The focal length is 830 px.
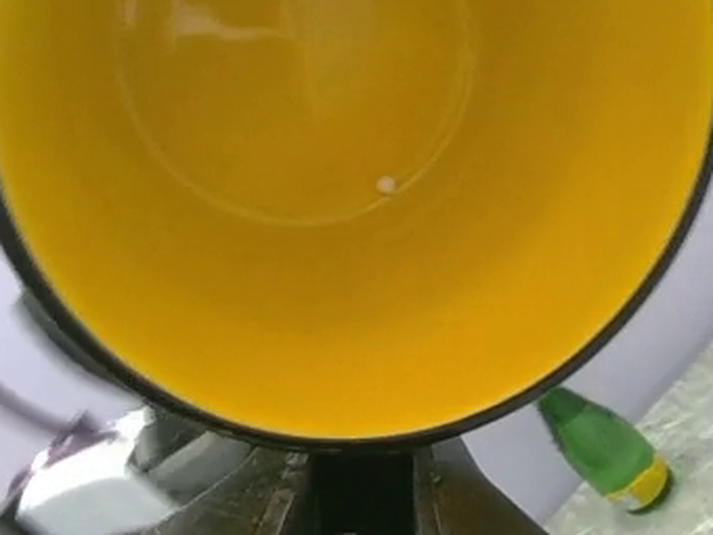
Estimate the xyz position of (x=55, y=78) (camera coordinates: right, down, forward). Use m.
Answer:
(-0.039, -0.024, 0.109)

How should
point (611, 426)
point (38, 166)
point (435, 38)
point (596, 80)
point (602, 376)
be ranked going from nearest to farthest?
point (38, 166)
point (596, 80)
point (435, 38)
point (611, 426)
point (602, 376)

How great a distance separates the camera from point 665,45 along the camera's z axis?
110mm

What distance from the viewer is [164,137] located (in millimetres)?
141

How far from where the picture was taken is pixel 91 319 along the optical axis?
0.102 meters

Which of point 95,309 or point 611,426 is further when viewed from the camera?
point 611,426

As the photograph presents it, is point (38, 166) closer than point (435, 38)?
Yes

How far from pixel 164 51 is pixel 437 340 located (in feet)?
0.213

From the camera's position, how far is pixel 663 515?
2.390 ft

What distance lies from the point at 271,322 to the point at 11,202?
4.4 cm

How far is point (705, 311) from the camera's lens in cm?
89.3

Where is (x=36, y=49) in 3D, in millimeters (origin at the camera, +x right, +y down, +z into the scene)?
(-38, -26, 103)

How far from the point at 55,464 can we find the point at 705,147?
483 millimetres

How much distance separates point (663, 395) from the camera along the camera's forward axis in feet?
2.832

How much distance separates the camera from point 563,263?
4.77 inches

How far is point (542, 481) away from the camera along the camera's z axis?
890 mm

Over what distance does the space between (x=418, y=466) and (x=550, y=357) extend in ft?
0.076

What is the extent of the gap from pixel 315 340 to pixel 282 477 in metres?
0.029

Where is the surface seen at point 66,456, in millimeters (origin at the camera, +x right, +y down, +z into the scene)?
(-175, 115, 501)

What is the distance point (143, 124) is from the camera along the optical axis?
137mm

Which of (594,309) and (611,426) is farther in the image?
(611,426)

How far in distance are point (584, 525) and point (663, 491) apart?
0.097 metres

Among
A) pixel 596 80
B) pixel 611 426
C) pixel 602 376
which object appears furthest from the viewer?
pixel 602 376
